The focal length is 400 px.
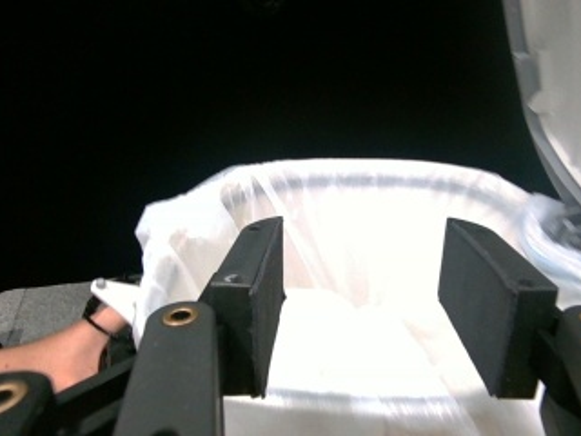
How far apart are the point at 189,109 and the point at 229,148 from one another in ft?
0.445

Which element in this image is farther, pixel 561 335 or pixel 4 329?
pixel 4 329

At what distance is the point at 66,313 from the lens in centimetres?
140.9

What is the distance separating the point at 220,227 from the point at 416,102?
0.935 metres

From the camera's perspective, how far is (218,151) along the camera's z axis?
1.051 m

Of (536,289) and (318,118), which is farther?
(318,118)

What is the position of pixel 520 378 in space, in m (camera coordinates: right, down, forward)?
(0.045, 0.032, 0.073)

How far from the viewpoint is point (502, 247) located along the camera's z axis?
85mm

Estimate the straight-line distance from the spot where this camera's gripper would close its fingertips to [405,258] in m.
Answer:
0.176

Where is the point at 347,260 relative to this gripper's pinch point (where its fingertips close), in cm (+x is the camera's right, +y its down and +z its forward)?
(2.3, 2.2, 16.9)

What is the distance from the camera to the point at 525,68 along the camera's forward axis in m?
0.213

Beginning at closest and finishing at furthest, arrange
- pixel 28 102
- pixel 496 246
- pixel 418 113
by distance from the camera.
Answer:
pixel 496 246 → pixel 28 102 → pixel 418 113

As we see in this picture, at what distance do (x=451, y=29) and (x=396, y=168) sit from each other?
2.811ft

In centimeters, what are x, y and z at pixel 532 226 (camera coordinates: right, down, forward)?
(12.2, 0.4, 18.8)

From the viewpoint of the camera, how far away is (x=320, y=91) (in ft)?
3.261

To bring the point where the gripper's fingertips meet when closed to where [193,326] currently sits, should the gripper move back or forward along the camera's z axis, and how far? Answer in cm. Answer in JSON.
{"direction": "back", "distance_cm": 4.3}

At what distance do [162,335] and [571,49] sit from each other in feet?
0.700

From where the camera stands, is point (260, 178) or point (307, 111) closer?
point (260, 178)

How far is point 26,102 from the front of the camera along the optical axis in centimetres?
91.1

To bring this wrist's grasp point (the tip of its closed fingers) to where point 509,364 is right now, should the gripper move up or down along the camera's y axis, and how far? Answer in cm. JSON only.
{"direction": "down", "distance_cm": 2.0}

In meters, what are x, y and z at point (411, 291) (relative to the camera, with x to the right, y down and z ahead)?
(0.086, 0.052, 0.275)

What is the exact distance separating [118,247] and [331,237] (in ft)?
3.462

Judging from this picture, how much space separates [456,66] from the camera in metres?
0.984

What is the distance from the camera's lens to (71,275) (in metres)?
1.230

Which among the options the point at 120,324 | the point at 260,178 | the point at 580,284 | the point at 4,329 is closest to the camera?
the point at 580,284

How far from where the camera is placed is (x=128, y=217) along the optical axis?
44.57 inches

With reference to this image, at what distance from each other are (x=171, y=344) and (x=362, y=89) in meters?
1.023
